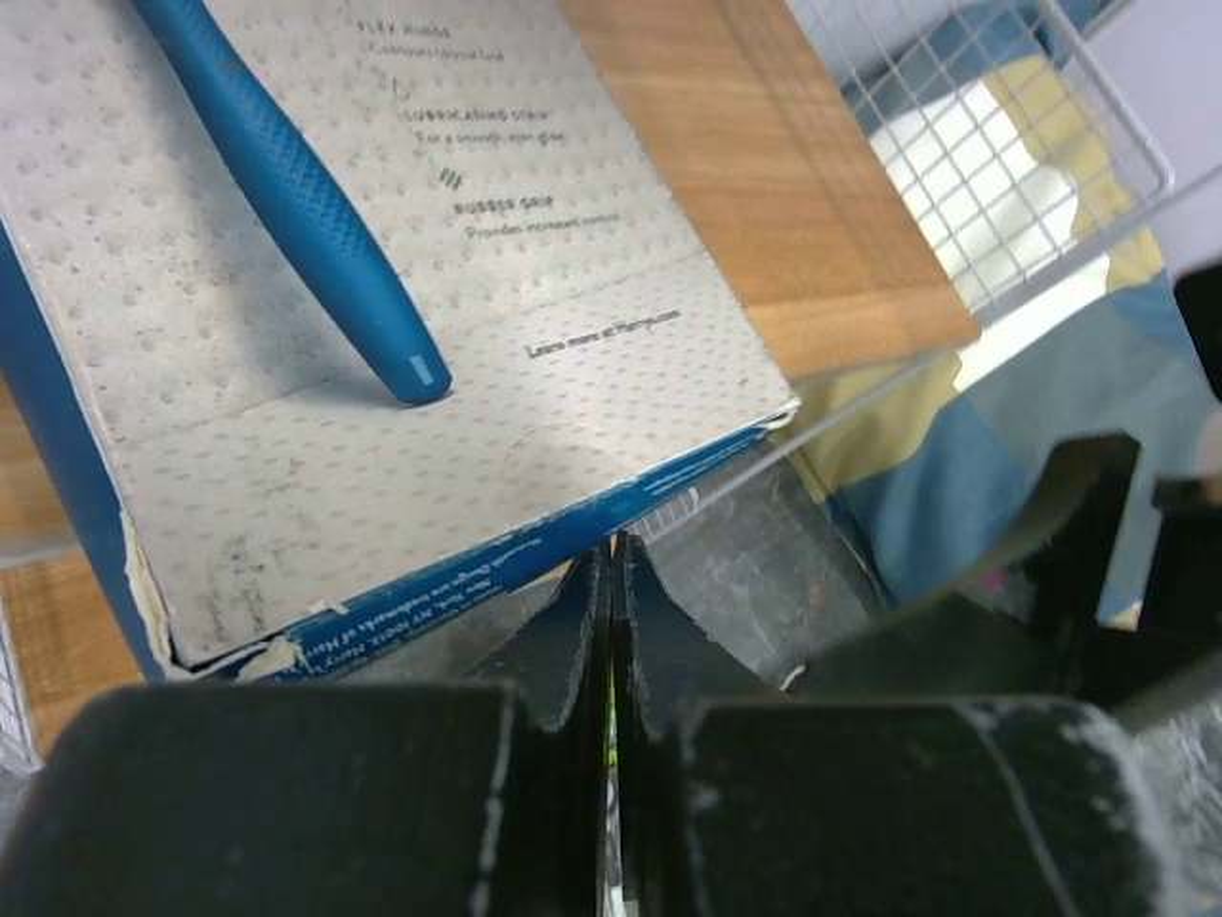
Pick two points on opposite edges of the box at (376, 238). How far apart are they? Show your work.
True size ≈ 11.7 cm
Endpoints: (21, 410), (623, 120)
Size in pixels = sqrt((623 - 21)^2 + (410 - 120)^2) = 668 px
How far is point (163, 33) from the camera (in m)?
0.107
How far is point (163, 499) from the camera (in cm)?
9.0
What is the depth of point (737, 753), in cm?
3.2
